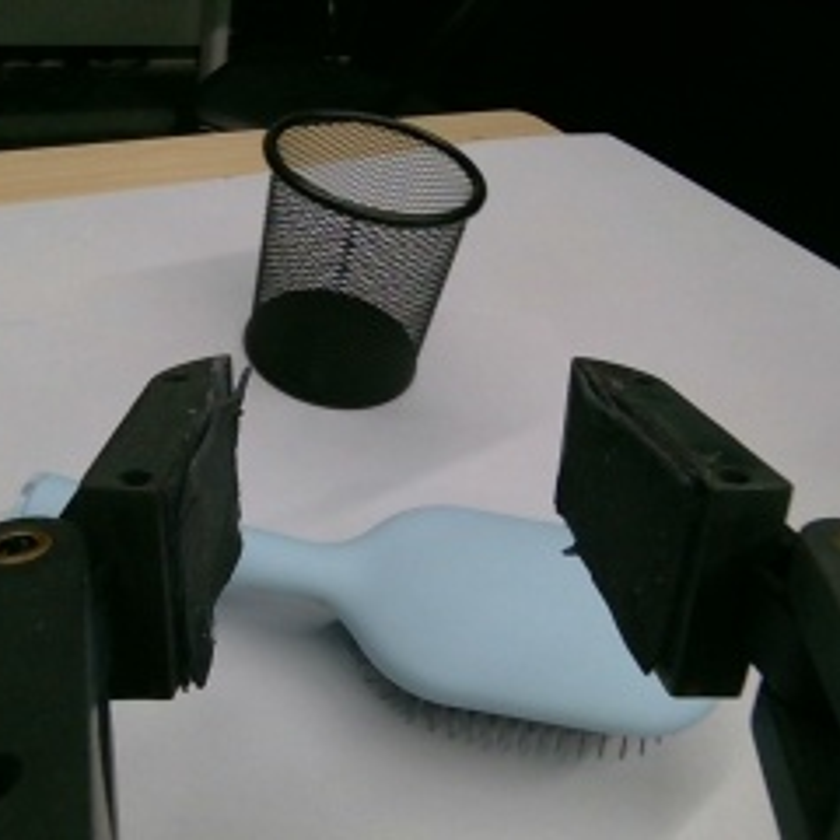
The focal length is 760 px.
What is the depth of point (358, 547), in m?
0.239
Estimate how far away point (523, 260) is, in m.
0.477
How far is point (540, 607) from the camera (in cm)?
23.4
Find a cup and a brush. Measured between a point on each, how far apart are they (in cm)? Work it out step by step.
Cup: at (362, 253), depth: about 28.4 cm
Brush: at (470, 603), depth: about 23.0 cm
Offset in the image plane: about 12.2 cm
Depth offset = 28.4 - 23.0 = 5.4 cm
Straight-line distance = sqrt(offset in the image plane^2 + depth offset^2) = sqrt(12.2^2 + 5.4^2) = 13.3 cm
